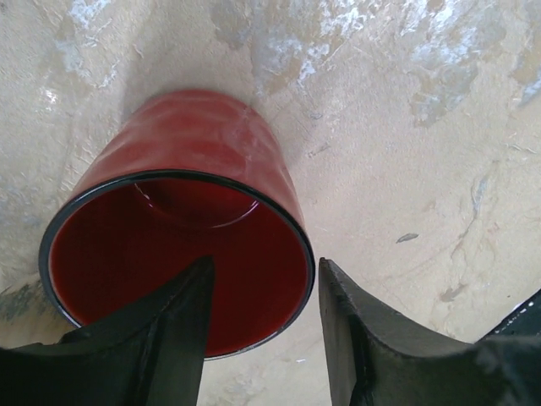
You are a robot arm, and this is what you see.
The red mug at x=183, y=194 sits 71 millimeters from the gripper's fingertips.
